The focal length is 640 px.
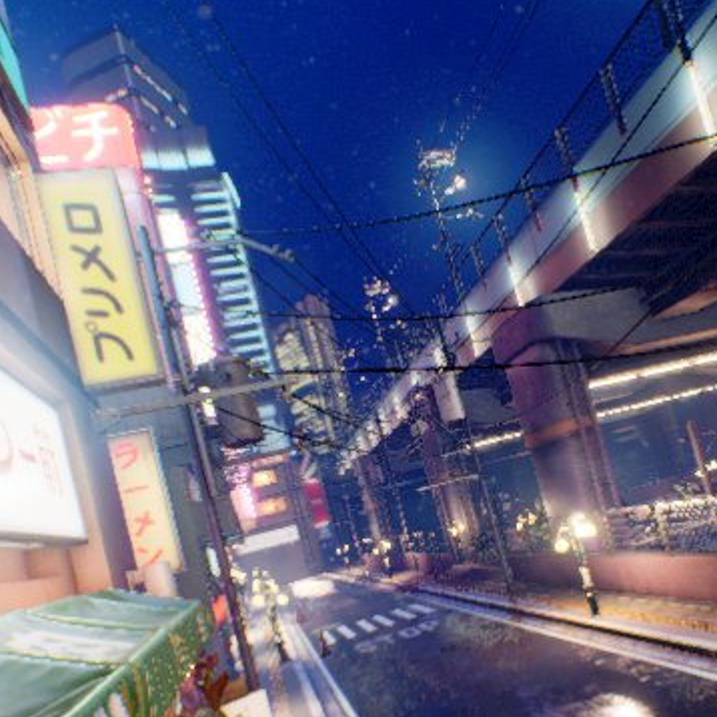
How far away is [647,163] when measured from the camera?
15953 millimetres

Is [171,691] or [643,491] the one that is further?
[643,491]

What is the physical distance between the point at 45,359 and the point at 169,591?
2.69 meters

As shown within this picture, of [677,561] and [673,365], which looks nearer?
[677,561]

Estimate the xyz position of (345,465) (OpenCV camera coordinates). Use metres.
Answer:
(-1.08, 11.65, 67.23)

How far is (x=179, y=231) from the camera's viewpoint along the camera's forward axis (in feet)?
151

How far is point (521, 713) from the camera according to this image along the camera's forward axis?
31.3ft

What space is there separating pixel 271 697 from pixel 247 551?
163 feet

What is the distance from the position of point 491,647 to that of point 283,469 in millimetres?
52486

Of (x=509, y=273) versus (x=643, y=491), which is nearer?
(x=509, y=273)

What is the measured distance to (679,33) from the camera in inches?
571

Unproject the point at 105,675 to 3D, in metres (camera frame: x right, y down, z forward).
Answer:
(-1.01, 1.28, 2.54)

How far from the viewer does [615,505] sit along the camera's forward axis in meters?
19.6

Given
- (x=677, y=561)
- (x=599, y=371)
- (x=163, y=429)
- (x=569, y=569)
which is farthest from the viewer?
(x=599, y=371)

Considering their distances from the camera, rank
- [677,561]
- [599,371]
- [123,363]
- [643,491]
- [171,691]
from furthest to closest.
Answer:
[643,491], [599,371], [677,561], [123,363], [171,691]

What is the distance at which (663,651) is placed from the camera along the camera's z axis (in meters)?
10.5

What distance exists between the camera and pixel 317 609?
32.5 metres

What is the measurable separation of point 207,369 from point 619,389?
97.8 ft

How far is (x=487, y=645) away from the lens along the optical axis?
14.7 m

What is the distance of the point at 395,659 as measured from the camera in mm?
16044

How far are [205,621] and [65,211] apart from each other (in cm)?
500

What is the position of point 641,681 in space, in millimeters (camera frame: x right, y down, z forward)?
(4697, 5349, 9385)

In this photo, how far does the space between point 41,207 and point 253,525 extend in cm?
4864
